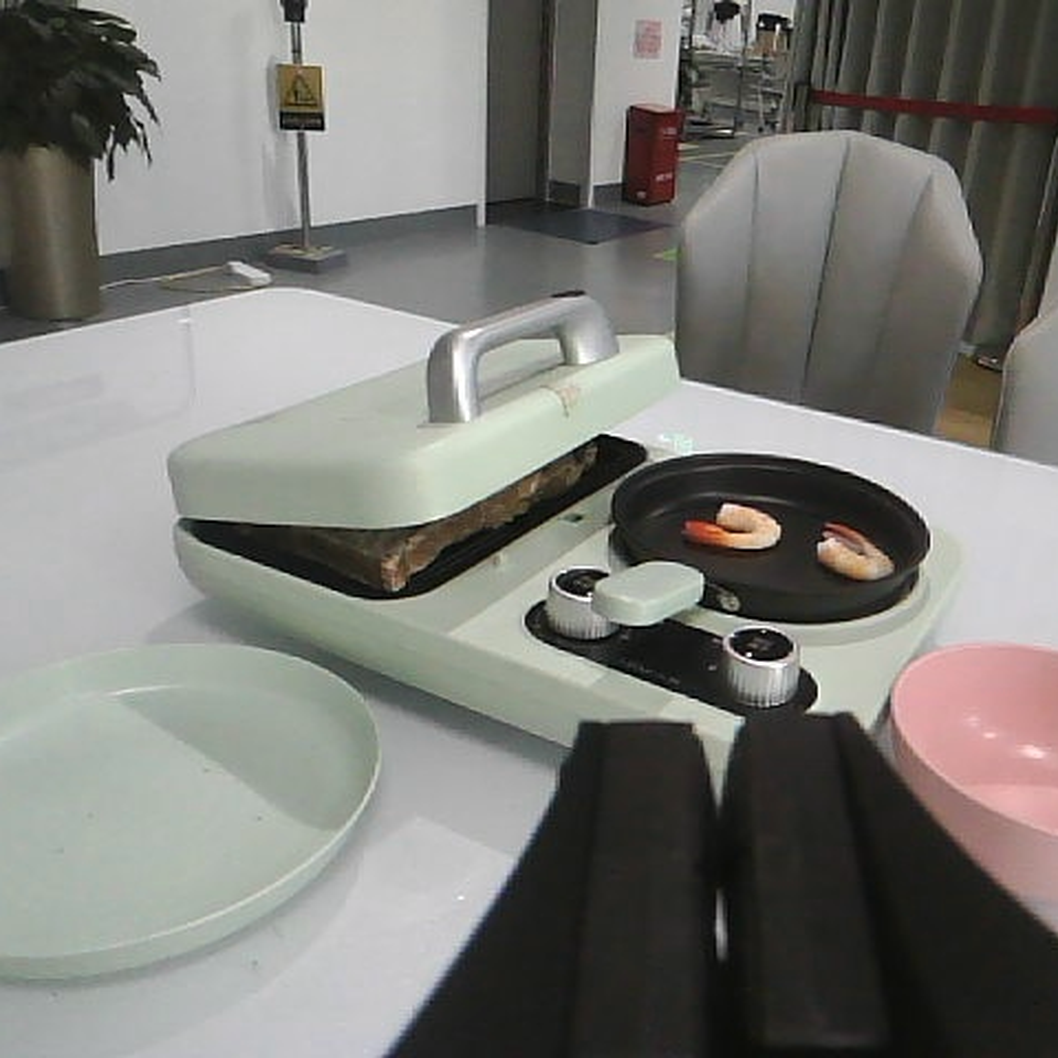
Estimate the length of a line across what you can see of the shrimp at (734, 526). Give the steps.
True span ≈ 5.0 cm
Opposite edges: (686, 521), (778, 531)
Span in pixels = √((778 − 686)² + (531 − 521)²) = 93 px
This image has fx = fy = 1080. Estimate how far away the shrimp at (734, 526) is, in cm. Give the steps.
Distance = focal length × true span ÷ span in pixels = 1080 × 5.0 ÷ 93 = 58.1 cm
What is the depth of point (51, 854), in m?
0.402
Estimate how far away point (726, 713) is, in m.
0.427
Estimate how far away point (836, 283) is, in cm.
182.6
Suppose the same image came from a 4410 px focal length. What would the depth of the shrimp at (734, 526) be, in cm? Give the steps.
Distance = focal length × true span ÷ span in pixels = 4410 × 5.0 ÷ 93 = 237.1 cm
